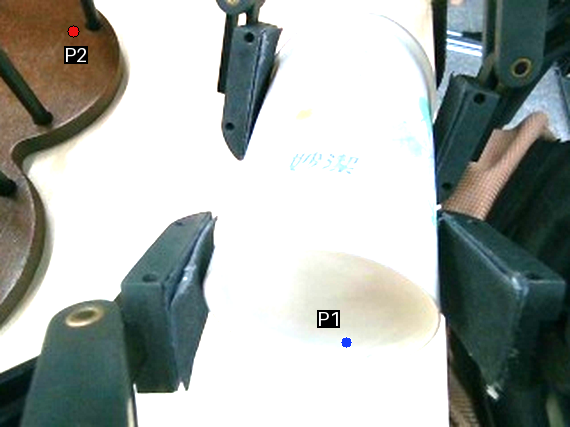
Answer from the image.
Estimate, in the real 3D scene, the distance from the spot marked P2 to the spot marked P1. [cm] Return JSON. {"result_cm": 21.4}
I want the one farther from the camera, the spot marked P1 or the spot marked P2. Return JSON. {"result": "spot marked P2"}
